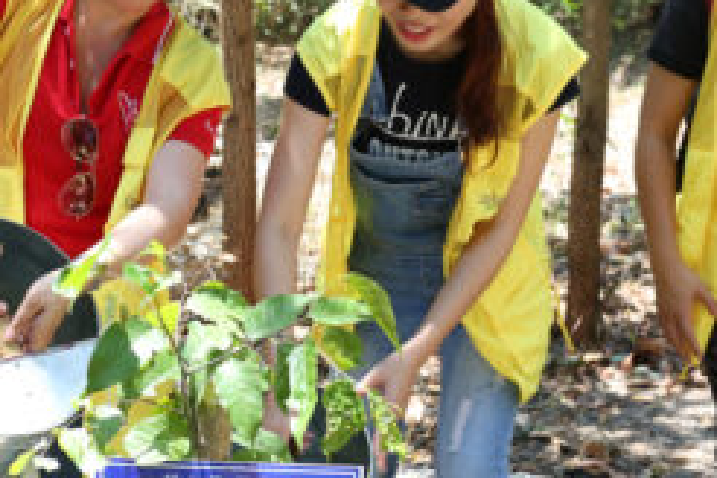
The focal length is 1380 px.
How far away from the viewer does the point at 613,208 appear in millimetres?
7662

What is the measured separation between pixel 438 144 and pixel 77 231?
0.69m

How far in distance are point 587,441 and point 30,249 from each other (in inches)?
98.6

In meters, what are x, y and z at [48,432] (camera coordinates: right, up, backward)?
(-0.45, -0.28, -1.96)

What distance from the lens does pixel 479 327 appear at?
2.60 metres

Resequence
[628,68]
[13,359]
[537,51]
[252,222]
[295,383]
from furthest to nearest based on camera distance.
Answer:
[628,68]
[252,222]
[537,51]
[13,359]
[295,383]

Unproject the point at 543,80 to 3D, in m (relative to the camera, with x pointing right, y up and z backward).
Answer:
(0.33, 0.28, -2.53)

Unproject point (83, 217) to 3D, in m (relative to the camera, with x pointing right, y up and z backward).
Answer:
(-0.51, 0.04, -2.54)

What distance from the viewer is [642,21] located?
1400cm

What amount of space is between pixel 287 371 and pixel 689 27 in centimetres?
155

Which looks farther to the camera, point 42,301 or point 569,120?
point 569,120

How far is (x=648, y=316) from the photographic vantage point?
559cm

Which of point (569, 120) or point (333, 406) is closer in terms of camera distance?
point (333, 406)

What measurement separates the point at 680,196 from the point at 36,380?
1.50 metres

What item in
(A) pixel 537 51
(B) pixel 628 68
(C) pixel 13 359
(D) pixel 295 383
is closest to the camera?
(D) pixel 295 383

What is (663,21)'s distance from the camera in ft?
9.18

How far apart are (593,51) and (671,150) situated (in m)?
2.07

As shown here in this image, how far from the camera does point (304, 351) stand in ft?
4.88

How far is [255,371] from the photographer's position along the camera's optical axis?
4.91ft

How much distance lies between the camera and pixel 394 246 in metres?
2.72

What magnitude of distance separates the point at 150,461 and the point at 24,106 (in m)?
1.14

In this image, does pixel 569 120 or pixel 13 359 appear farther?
pixel 569 120

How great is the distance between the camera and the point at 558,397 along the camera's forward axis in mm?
4832
